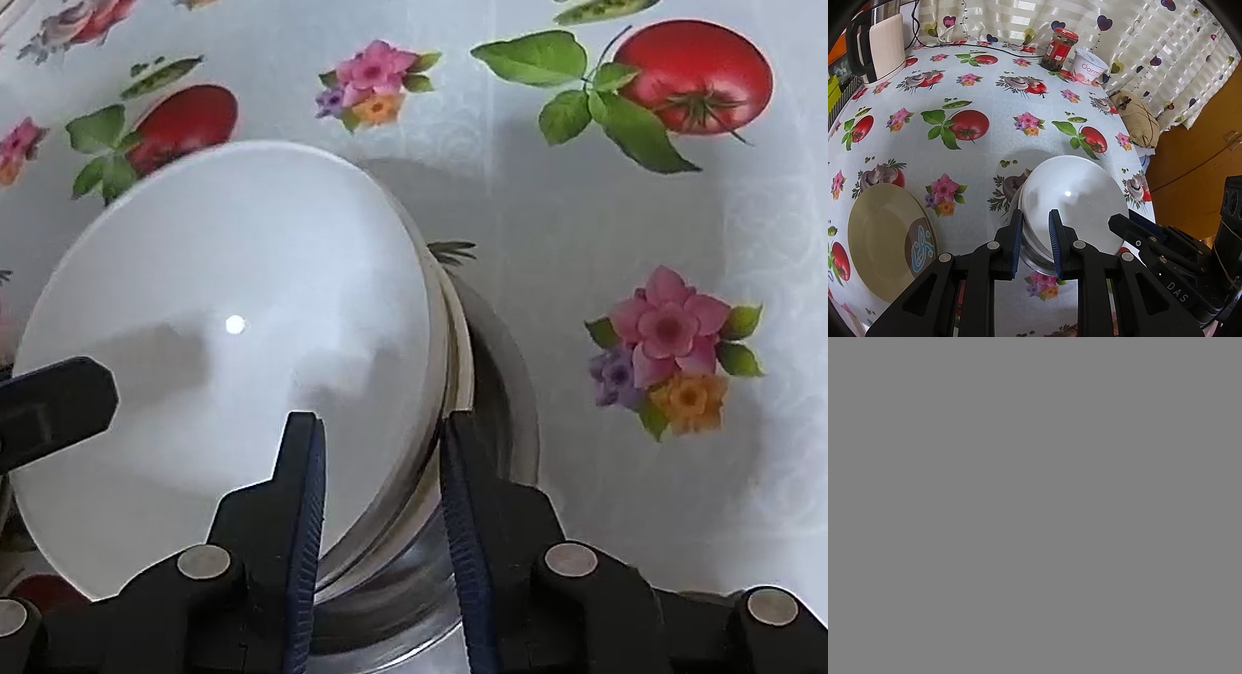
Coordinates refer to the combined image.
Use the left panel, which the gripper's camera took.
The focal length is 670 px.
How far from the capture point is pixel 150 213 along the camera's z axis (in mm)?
167

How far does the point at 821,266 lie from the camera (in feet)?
0.65

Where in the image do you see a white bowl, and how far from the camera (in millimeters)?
(220, 345), 182 millimeters

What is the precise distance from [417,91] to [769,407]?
0.19 m

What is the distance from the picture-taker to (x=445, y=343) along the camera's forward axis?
0.13 m

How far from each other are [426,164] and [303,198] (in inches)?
4.46

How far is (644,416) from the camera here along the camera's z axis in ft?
0.66

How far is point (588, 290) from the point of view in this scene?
222mm

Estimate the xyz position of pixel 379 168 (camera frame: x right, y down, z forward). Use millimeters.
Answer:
(-14, -69, 269)

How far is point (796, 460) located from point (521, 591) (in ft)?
0.48

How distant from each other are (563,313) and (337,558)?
12.6 cm

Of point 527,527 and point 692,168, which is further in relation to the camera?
point 692,168

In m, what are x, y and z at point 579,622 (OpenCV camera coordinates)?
(0.020, 0.034, 0.073)

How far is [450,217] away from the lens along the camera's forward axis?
9.84 inches

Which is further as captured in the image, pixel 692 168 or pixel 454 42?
pixel 454 42

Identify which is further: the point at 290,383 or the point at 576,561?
the point at 290,383

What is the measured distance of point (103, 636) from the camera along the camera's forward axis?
0.07 meters

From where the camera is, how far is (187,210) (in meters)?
0.17

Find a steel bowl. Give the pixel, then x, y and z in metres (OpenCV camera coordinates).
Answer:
(499, 389), at (0.022, 0.014, 0.176)
